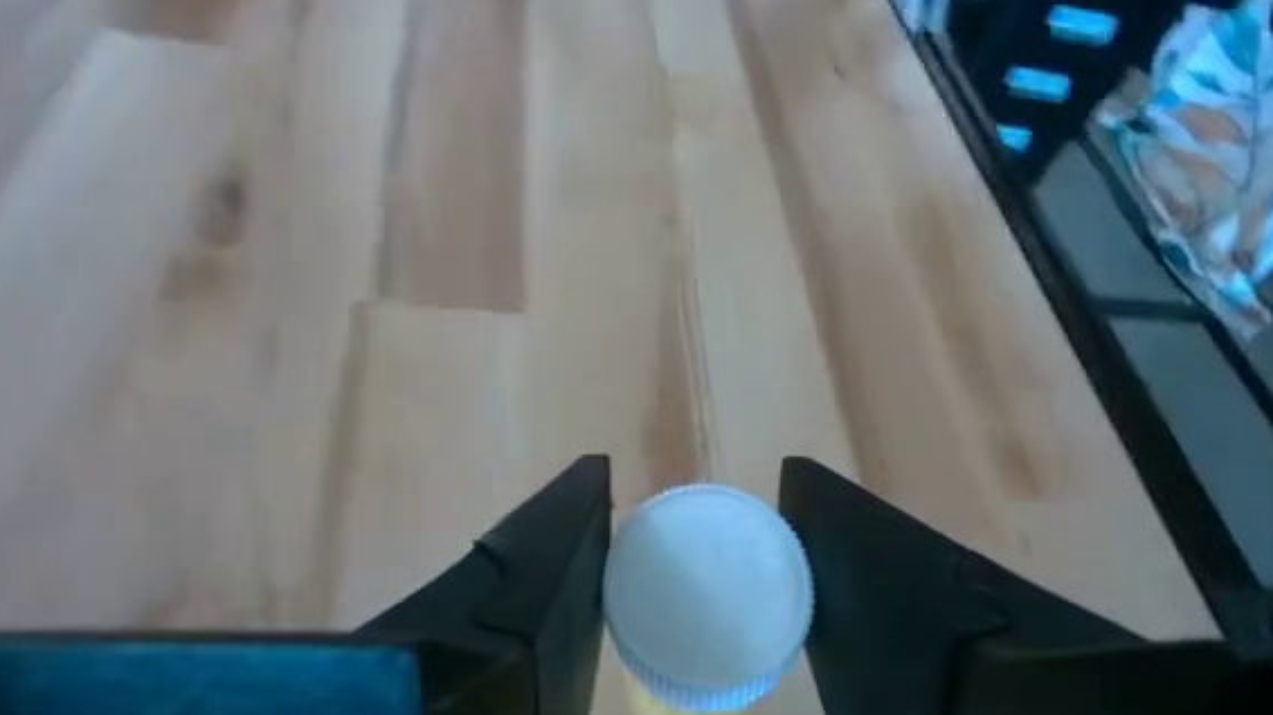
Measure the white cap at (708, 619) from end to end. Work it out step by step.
Actual span ~ 2.6 cm
Edges: (708, 484), (708, 709)
Apparent span = 709 - 484 = 225 px
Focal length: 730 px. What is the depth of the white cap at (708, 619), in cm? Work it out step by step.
Distance from the camera = focal length * actual span / apparent span = 730 * 2.6 / 225 = 8.4 cm
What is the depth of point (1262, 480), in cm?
157.9
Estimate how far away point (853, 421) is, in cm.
20.4
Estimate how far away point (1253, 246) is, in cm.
202.2
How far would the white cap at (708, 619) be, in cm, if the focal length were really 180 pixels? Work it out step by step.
Distance from the camera = focal length * actual span / apparent span = 180 * 2.6 / 225 = 2.1 cm
